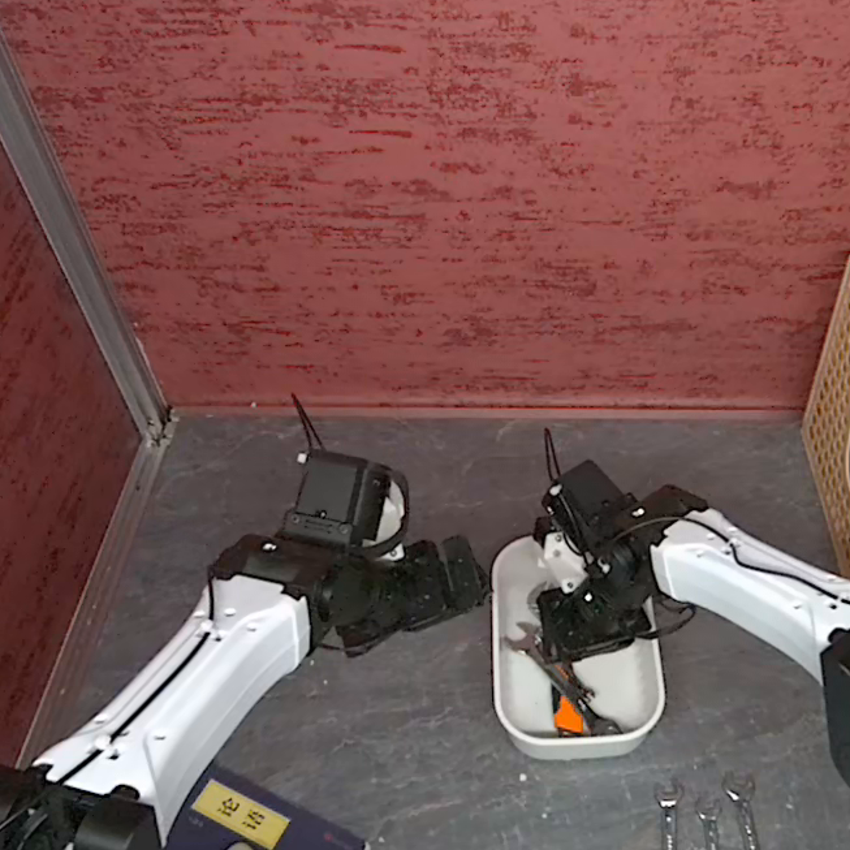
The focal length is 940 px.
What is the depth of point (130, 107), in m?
0.947
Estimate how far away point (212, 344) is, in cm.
118.6
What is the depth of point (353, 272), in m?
1.101
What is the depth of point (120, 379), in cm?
118.4
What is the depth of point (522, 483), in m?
1.163
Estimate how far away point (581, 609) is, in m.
0.869
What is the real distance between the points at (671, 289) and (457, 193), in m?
0.275
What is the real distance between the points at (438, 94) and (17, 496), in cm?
59.5
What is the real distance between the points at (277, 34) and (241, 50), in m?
0.042
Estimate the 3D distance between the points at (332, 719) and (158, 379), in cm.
55.2
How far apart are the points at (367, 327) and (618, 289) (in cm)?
31.2
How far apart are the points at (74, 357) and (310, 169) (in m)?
0.361
